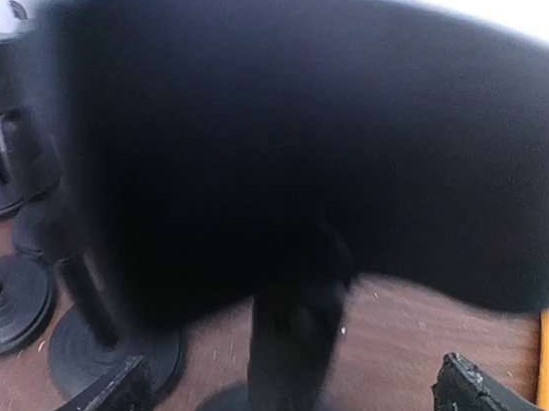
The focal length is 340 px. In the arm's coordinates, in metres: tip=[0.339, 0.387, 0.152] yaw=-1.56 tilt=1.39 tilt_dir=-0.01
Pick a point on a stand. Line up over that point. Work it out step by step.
Stand: pixel (8, 295)
Going straight down, the gripper lands: below the picture
Offset right in the picture ≈ -0.238 m
Offset up in the picture ≈ 0.086 m
Picture right, in the arm's axes = (cos(yaw), sin(yaw)) = (cos(-1.56), sin(-1.56)) = (0.011, -1.000)
Picture up, in the arm's axes = (-sin(yaw), cos(yaw)) = (1.000, 0.011)
Move = offset right * picture right + offset up * picture up = -0.238 * (0.011, -1.000) + 0.086 * (1.000, 0.011) = (0.083, 0.239) m
New position = tip + move = (0.339, 0.387) + (0.083, 0.239) = (0.422, 0.626) m
Distance to move = sqrt(0.083^2 + 0.239^2) = 0.253 m
Lined up before moving (within 0.02 m)? 0.253 >= 0.02, so no
